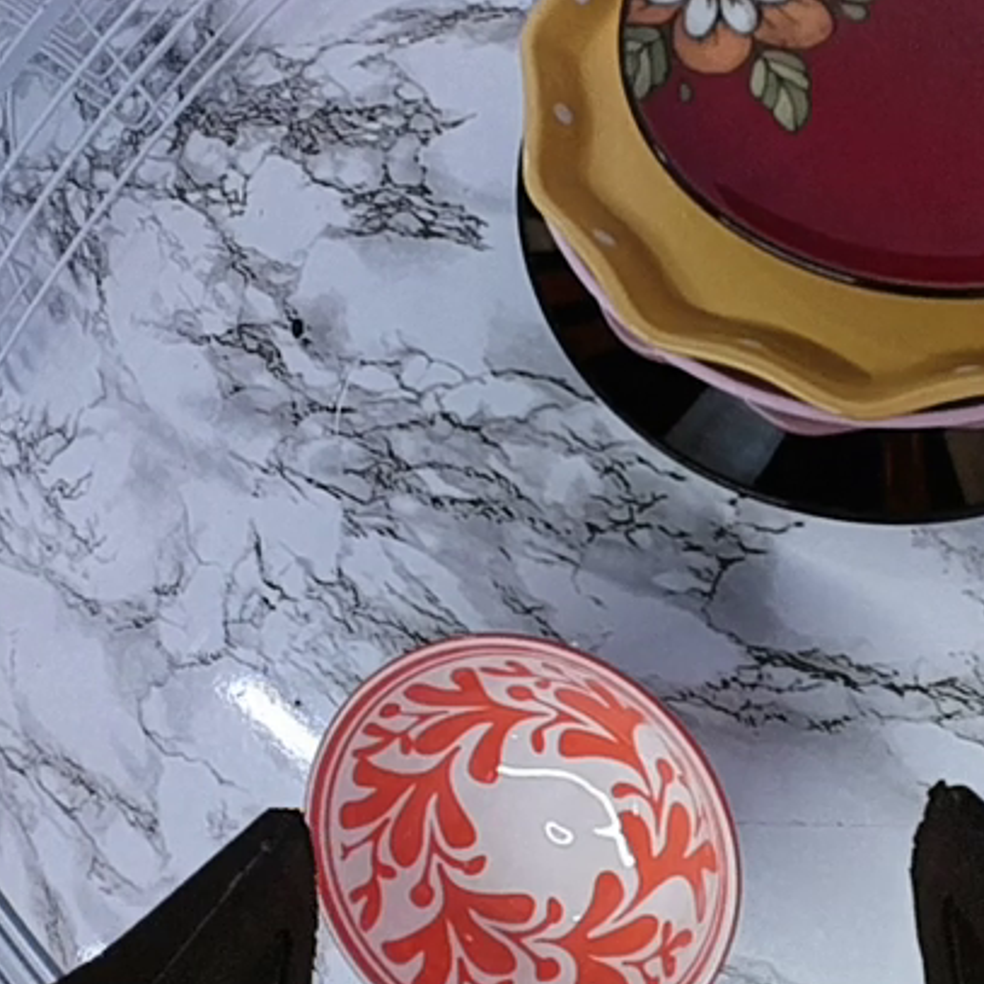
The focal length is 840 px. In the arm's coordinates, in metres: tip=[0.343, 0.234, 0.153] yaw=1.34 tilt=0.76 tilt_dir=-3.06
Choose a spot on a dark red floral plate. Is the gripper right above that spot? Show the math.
Dark red floral plate: pixel (939, 76)
Spot straight below the gripper: (746, 729)
Gap right in the image: about 0.066 m
Gap up in the image: about 0.158 m
Image right, in the arm's axes = (cos(yaw), sin(yaw)) = (cos(1.34), sin(1.34)) = (0.229, 0.973)
Image up, in the arm's axes = (-sin(yaw), cos(yaw)) = (-0.973, 0.229)
Move = gap right * image right + gap up * image up = 0.066 * (0.229, 0.973) + 0.158 * (-0.973, 0.229) = (-0.139, 0.100) m
Goal = tip + move = (0.343, 0.234) + (-0.139, 0.100) = (0.204, 0.334) m
Distance to move = sqrt((-0.139)^2 + 0.100^2) = 0.171 m
Lined up (within 0.02 m)? 0.171 >= 0.02, so no
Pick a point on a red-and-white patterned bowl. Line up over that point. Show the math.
Red-and-white patterned bowl: pixel (525, 837)
Spot straight below the gripper: (746, 729)
Gap right in the image: about -0.062 m
Gap up in the image: about -0.033 m
Image right, in the arm's axes = (cos(yaw), sin(yaw)) = (cos(1.34), sin(1.34)) = (0.229, 0.973)
Image up, in the arm's axes = (-sin(yaw), cos(yaw)) = (-0.973, 0.229)
Move = gap right * image right + gap up * image up = -0.062 * (0.229, 0.973) + (-0.033) * (-0.973, 0.229) = (0.018, -0.068) m
Goal = tip + move = (0.343, 0.234) + (0.018, -0.068) = (0.361, 0.166) m
Distance to move = sqrt(0.018^2 + (-0.068)^2) = 0.070 m
Lined up before the move (within 0.02 m)? 0.070 >= 0.02, so no
